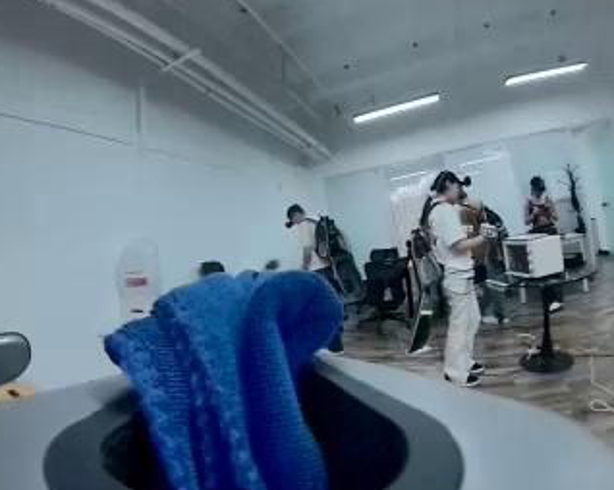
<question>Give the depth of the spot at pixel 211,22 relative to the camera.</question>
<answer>~222 cm.</answer>
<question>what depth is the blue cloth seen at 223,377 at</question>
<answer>~8 cm.</answer>
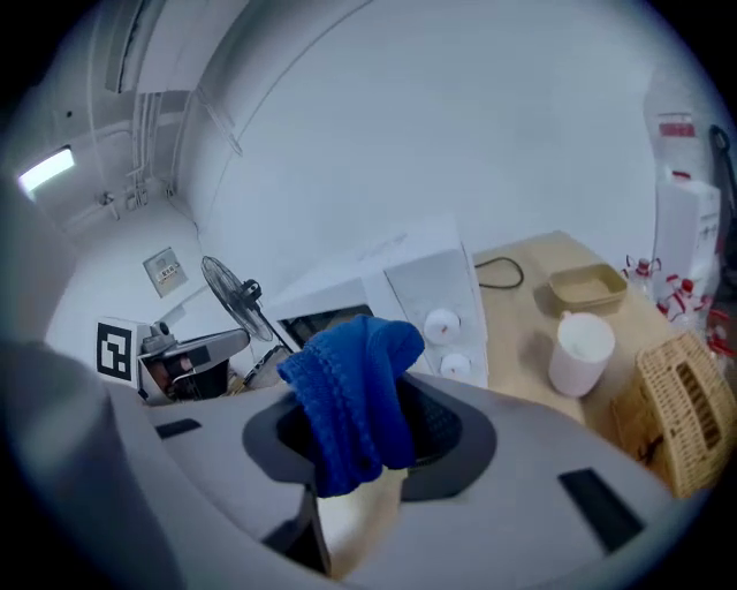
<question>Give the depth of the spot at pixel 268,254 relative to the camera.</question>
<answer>~137 cm.</answer>
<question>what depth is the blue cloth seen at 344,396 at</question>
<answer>~7 cm.</answer>
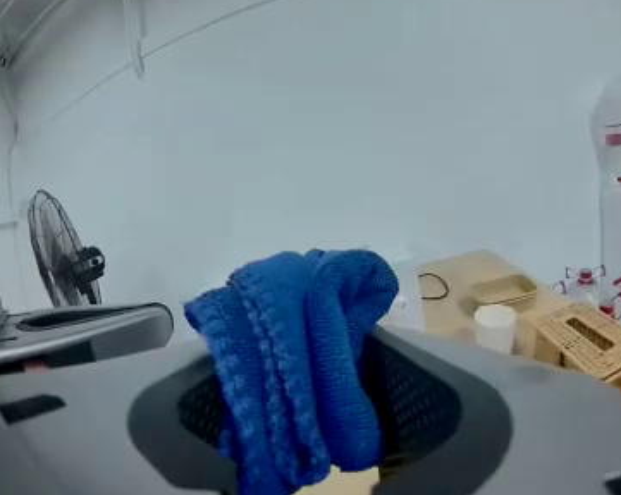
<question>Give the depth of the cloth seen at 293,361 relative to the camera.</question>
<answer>~8 cm.</answer>
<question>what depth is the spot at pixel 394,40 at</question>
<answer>~91 cm.</answer>
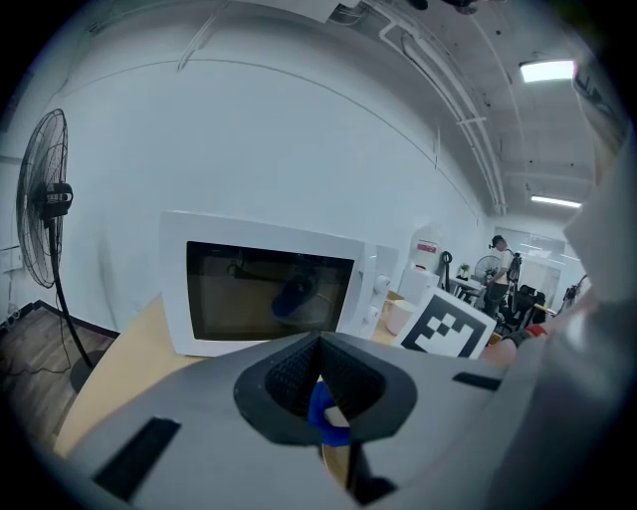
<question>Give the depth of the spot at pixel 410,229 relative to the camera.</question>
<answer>~134 cm.</answer>
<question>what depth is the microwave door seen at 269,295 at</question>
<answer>~23 cm.</answer>
